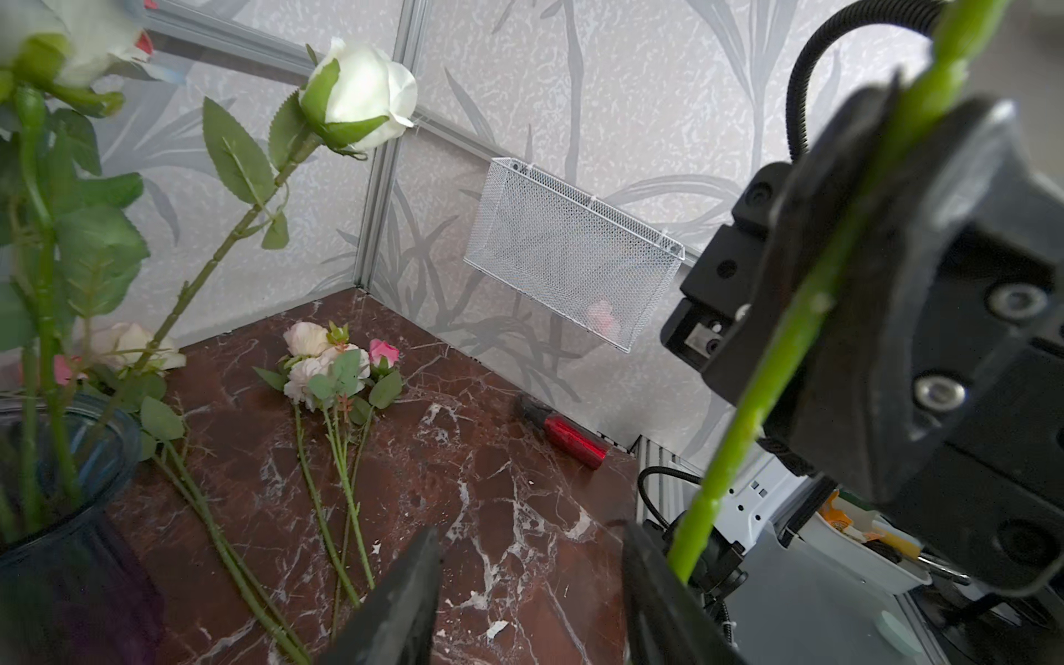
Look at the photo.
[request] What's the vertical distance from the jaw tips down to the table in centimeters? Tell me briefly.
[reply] I'd estimate 36.3 centimeters.
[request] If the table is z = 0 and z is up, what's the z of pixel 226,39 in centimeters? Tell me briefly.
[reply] Its height is 37.9 centimeters.
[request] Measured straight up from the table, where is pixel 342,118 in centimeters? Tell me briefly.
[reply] It's 40.5 centimeters up.
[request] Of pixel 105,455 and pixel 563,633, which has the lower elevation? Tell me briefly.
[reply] Pixel 563,633 is lower.
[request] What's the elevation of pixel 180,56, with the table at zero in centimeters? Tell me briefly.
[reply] It's 34.6 centimeters up.
